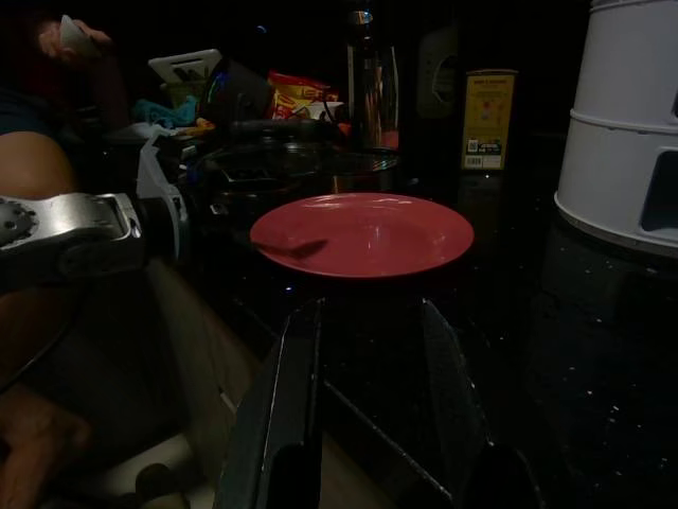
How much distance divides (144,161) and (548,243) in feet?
1.237

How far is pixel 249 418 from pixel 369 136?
596 millimetres

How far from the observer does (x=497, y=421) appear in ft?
0.222

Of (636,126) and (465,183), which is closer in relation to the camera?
(636,126)

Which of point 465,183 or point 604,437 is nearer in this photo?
point 604,437

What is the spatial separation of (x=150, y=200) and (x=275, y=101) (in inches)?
26.55

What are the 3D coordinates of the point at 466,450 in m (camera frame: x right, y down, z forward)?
(0.022, 0.034, 0.071)

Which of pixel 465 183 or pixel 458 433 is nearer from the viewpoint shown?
pixel 458 433

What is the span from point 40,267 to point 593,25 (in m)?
0.501

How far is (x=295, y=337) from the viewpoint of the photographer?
0.286 ft

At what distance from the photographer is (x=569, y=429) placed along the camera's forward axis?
0.209 m

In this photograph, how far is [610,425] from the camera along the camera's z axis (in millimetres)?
210

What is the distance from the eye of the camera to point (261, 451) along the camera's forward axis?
0.212 feet

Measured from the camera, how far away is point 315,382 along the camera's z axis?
76 millimetres

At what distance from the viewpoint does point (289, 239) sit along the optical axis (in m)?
0.438

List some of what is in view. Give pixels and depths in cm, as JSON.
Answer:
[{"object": "plate", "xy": [359, 234], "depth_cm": 44.7}]

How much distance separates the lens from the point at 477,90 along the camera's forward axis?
62.0cm

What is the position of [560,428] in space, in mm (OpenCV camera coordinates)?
(110, 91, 209)
